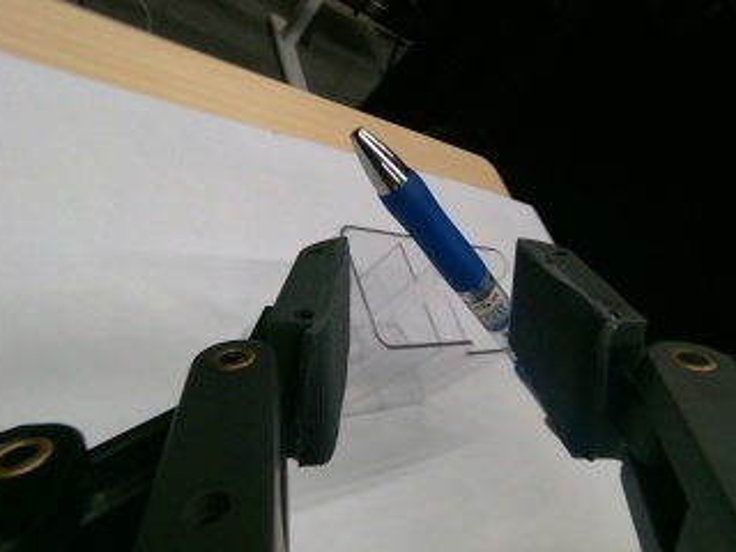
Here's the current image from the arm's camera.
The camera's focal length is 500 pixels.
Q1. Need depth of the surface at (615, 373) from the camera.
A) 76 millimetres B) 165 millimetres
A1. A

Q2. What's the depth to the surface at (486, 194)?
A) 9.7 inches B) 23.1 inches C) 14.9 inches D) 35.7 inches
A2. B

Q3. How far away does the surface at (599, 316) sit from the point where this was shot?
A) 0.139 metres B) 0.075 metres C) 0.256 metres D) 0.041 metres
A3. B

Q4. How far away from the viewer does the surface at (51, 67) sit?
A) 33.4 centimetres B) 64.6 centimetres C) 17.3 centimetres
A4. A

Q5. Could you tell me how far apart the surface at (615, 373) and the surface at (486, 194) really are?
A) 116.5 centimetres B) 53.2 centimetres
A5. B

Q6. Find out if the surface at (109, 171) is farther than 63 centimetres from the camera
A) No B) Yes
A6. A

